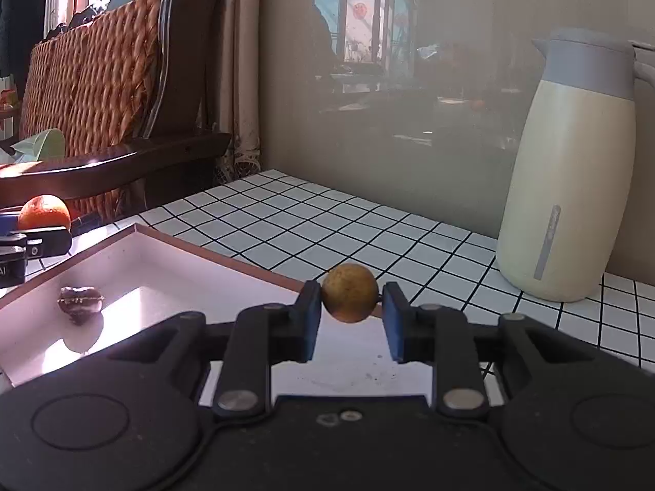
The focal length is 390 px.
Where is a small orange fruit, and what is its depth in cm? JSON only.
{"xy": [42, 211], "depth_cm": 19.8}
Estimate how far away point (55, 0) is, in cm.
127.6
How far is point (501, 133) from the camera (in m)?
0.478
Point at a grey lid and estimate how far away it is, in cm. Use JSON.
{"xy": [586, 37], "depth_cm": 27.9}
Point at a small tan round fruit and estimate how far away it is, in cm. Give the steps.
Pixel: (348, 287)
Edge pixels: (349, 263), (349, 322)
Size in pixels = 322 - 263 = 59 px
Physical size: about 2.2 cm
Depth = focal length * physical size / size in pixels = 390 * 2.2 / 59 = 14.5 cm
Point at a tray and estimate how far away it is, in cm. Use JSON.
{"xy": [148, 274], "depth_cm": 35.2}
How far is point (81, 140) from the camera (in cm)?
73.9
